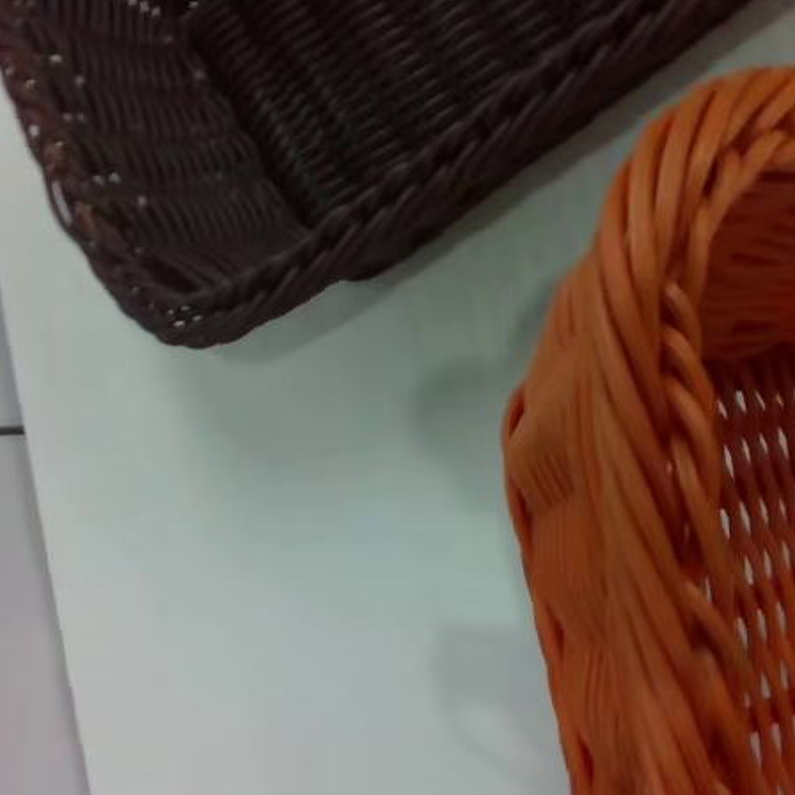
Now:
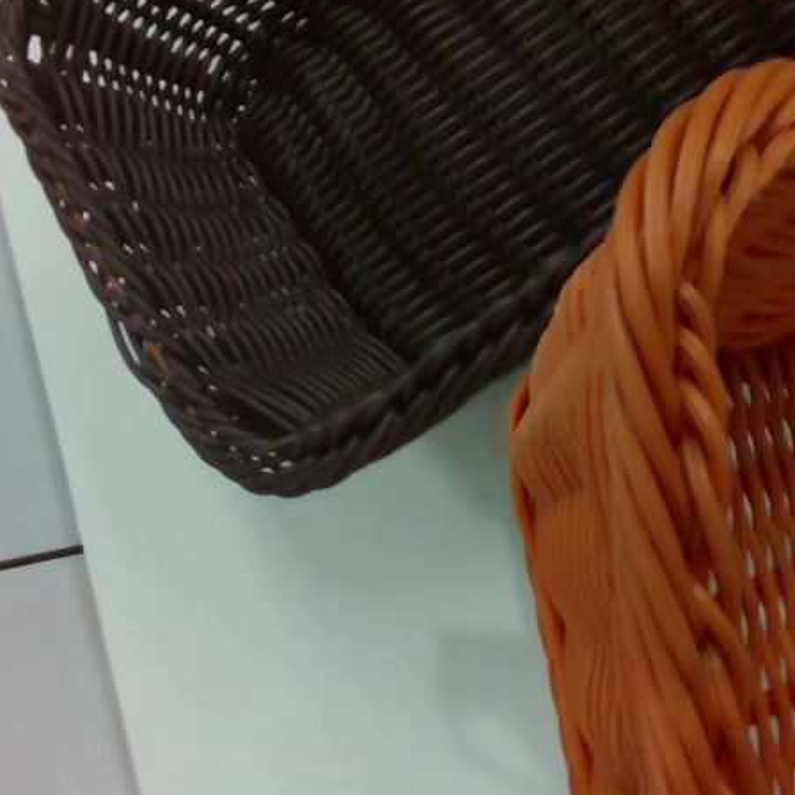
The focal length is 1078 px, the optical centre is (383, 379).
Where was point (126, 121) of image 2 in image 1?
[79, 3]
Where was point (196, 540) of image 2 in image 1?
[131, 421]
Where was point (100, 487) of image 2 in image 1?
[44, 369]
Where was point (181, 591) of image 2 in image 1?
[116, 470]
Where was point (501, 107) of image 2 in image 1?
[432, 7]
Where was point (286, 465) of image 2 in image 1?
[197, 319]
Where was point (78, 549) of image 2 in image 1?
[20, 430]
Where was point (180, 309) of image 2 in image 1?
[113, 177]
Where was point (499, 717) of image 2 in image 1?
[399, 587]
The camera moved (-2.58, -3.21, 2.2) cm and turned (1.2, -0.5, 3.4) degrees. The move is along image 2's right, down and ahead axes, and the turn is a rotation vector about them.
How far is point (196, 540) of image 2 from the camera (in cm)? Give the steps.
In image 1: (131, 421)
Lens distortion: small
With the camera's turn undone = (131, 421) rotated by (-1.2, 0.5, -3.4) degrees = (144, 458)
Disparity in y = 458 - 540 = -82 px
Pixels from centre = 458 - 379 = 79 px
Depth = (focal length × move down - pixels from centre × move ahead) / disparity = (1078 × (-3.21) - 79 × 2.2) / (-82) = (-3460.38 - 173.8) / (-82) = -3634.18 / (-82) = 44.3 cm
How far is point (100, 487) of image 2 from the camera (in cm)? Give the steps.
In image 1: (44, 369)
Lens distortion: small
With the camera's turn undone = (44, 369) rotated by (-1.2, 0.5, -3.4) degrees = (55, 411)
Disparity in y = 411 - 487 = -76 px
Pixels from centre = 411 - 379 = 32 px
Depth = (focal length × move down - pixels from centre × move ahead) / disparity = (1078 × (-3.21) - 32 × 2.2) / (-76) = (-3460.38 - 70.4) / (-76) = -3530.78 / (-76) = 46.5 cm
